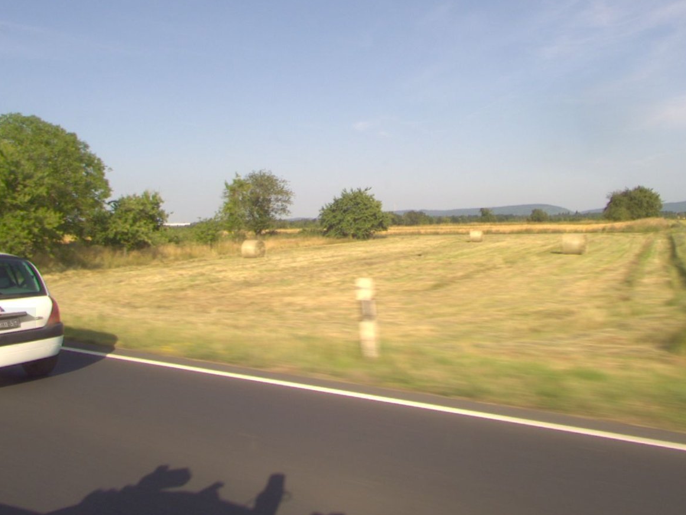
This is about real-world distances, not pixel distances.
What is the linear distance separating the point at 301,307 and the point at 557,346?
8103 millimetres

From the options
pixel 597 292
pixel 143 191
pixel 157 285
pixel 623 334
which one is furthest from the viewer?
pixel 143 191

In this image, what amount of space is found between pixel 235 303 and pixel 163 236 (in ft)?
107

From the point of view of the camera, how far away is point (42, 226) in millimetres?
29954

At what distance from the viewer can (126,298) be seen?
19.9m

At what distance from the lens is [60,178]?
33.8 metres

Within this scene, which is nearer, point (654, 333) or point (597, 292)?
point (654, 333)

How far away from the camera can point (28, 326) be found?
204 inches

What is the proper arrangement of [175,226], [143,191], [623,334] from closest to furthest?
[623,334] < [143,191] < [175,226]

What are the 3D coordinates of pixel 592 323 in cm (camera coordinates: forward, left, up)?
(1188, -507, -127)

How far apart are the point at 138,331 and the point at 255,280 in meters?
16.1

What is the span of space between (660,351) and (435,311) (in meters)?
6.38

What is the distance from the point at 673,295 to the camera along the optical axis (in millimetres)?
17329

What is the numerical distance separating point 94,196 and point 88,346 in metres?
33.4

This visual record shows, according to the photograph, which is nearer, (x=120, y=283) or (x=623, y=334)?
(x=623, y=334)

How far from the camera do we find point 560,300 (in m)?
16.9

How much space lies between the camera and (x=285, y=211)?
7524cm

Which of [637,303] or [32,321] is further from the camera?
[637,303]

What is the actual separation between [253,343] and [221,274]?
21.5 metres

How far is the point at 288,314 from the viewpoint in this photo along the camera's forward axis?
14.6 metres

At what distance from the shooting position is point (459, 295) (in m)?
18.0

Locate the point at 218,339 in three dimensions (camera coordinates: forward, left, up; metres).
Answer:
(8.49, 1.82, -1.14)

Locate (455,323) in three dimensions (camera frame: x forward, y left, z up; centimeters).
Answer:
(1310, -251, -142)
